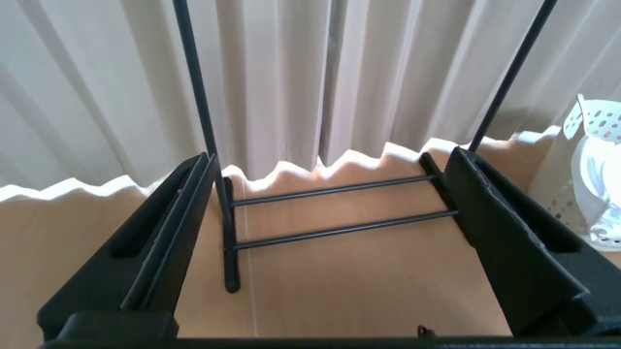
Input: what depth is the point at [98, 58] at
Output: 76.5 centimeters from the camera.
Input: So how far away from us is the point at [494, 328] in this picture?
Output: I'd estimate 82.0 centimeters.
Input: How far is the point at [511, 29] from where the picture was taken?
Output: Close to 94.5 centimeters.
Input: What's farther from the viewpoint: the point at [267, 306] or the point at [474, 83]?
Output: I'd go with the point at [474, 83].
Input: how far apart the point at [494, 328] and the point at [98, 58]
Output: Estimated: 120.7 centimeters.
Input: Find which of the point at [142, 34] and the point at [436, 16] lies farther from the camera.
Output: My answer is the point at [436, 16].
